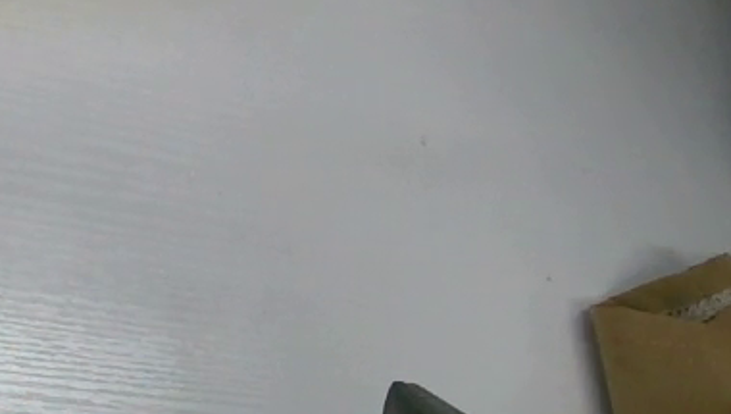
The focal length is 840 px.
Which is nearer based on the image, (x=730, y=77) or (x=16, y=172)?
(x=16, y=172)

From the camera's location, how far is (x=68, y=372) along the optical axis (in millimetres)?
254

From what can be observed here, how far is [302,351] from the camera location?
28.6 centimetres

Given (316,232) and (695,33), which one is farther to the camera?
(695,33)

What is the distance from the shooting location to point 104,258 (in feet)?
0.88

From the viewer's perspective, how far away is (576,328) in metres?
0.33

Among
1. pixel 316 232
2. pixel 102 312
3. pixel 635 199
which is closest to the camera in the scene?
pixel 102 312

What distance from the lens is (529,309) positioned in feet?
1.06

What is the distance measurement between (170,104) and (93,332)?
3.40 inches

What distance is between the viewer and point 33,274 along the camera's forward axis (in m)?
0.26

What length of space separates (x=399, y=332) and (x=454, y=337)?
2.1cm

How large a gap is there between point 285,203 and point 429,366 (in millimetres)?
77

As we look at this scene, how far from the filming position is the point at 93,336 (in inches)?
10.24

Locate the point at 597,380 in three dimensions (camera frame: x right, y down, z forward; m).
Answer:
(0.084, 0.065, 0.325)

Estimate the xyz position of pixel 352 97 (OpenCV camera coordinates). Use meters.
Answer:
(-0.006, -0.040, 0.323)

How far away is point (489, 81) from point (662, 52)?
3.22 inches

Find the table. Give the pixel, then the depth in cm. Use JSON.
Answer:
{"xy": [139, 178], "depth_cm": 28.3}

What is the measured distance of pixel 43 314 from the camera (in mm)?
256
